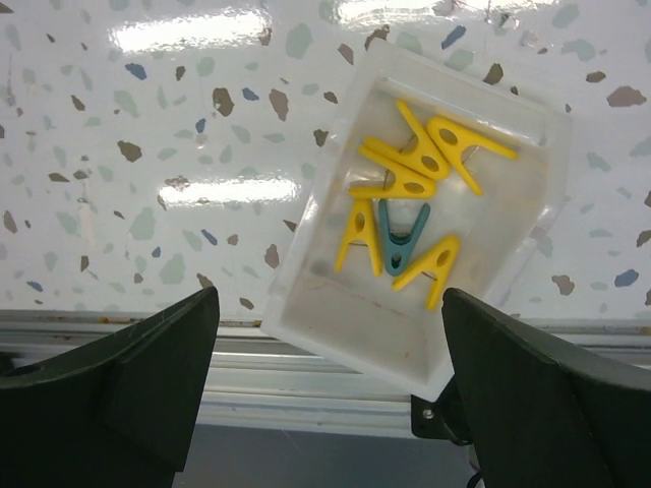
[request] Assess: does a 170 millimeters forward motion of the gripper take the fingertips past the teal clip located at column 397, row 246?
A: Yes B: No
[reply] A
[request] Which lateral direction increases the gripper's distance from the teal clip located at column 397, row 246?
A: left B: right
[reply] A
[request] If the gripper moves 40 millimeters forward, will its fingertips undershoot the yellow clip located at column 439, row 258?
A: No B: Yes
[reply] B
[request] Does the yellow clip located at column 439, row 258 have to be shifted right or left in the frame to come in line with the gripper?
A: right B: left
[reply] B
